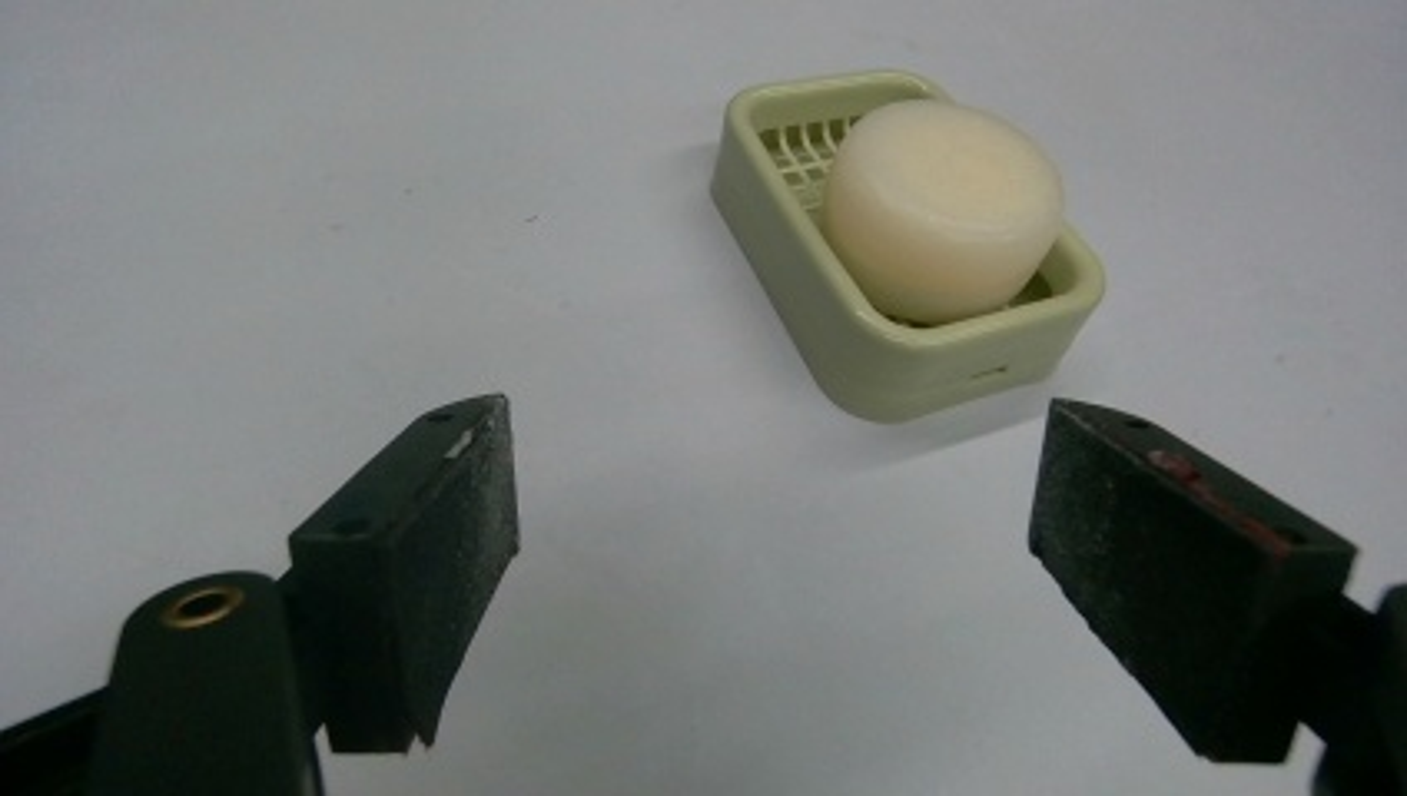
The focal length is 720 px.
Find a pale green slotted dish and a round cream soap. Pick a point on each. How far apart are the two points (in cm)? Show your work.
Pale green slotted dish: pixel (794, 300), depth ≈ 21.6 cm
Round cream soap: pixel (940, 207), depth ≈ 18.9 cm
Difference across the image ≈ 4.1 cm
Depth difference = 21.6 − 18.9 = 2.7 cm
Straight-line distance = √(difference across the image² + depth difference²) = √(4.1² + 2.7²) = 4.9 cm
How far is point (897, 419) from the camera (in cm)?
21.0
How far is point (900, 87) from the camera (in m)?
0.257
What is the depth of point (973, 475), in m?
0.203
